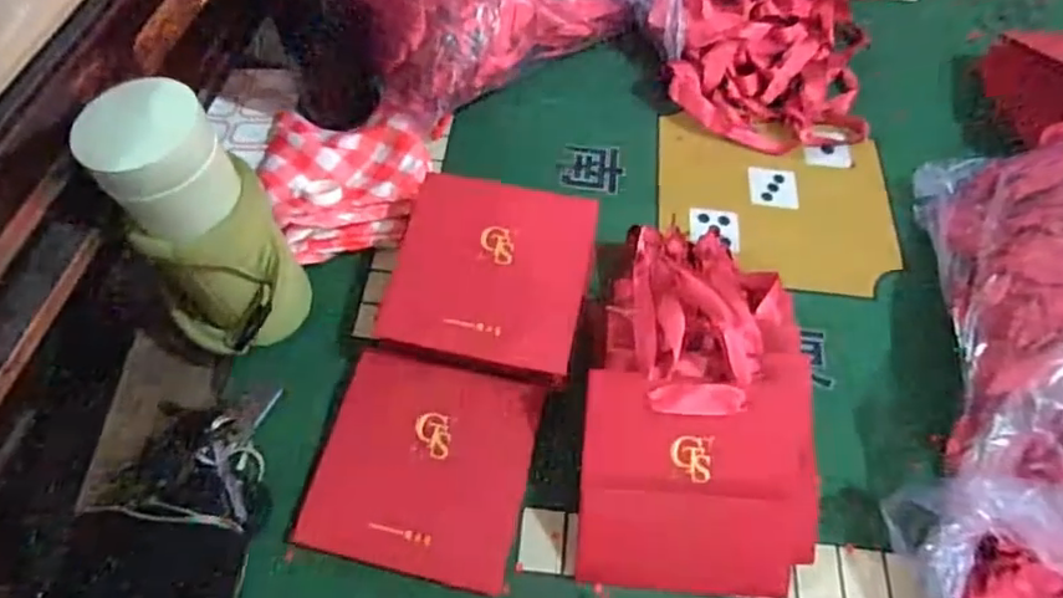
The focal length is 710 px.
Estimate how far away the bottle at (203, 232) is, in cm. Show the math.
Edge pixels: (115, 86), (271, 346)
True size ≈ 19.7 cm
Apparent size = √((271 − 115)² + (346 − 86)²) = 303 px
Depth = focal length × true size ÷ apparent size = 710 × 19.7 ÷ 303 = 46.2 cm
